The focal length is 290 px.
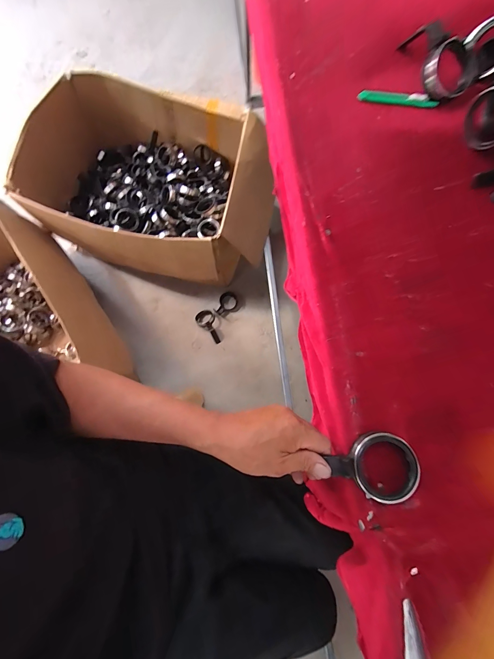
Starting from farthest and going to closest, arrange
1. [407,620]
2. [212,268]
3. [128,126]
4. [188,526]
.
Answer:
1. [128,126]
2. [212,268]
3. [188,526]
4. [407,620]

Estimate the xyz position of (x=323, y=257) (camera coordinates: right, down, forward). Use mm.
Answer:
(105, -99, 399)

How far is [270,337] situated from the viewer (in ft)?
3.503

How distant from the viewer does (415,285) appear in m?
0.385

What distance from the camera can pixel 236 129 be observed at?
3.371ft

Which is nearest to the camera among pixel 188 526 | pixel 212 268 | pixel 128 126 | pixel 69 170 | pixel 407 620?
pixel 407 620

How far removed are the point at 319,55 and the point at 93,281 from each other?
100.7 centimetres

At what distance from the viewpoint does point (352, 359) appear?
0.368 meters

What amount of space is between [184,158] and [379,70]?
773 mm

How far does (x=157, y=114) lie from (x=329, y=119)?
799 mm

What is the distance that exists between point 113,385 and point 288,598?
48.7cm

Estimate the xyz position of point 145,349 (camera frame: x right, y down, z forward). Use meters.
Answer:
(-0.375, 0.073, 1.069)

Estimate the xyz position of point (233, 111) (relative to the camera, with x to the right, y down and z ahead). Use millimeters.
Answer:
(-45, -716, 954)

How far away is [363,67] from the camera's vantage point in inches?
18.84

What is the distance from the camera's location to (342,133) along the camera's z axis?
17.35 inches

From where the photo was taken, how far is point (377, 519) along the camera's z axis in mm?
329

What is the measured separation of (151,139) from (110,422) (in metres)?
1.115

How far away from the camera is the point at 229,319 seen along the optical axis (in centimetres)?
110.1

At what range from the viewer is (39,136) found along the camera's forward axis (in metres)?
1.019

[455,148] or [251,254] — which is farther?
[251,254]

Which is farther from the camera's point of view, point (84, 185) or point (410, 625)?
point (84, 185)

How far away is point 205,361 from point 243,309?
0.249 metres

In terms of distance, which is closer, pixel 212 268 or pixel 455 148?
pixel 455 148
